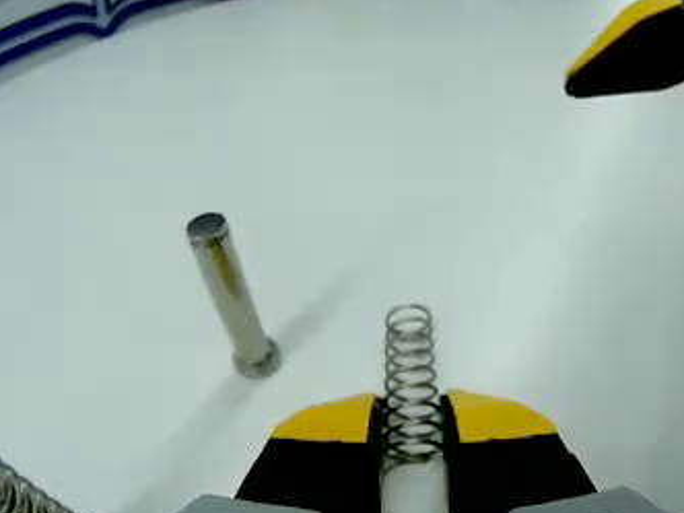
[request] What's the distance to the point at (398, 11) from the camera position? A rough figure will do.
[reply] 65 cm
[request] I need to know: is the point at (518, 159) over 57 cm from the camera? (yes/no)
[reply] no
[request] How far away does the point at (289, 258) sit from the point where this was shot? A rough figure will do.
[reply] 19 cm
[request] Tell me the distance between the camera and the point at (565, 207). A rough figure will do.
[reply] 19 cm
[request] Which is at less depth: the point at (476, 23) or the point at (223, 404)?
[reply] the point at (223, 404)
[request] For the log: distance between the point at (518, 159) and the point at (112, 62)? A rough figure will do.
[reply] 64 cm
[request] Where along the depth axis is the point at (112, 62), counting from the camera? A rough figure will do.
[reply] 59 cm
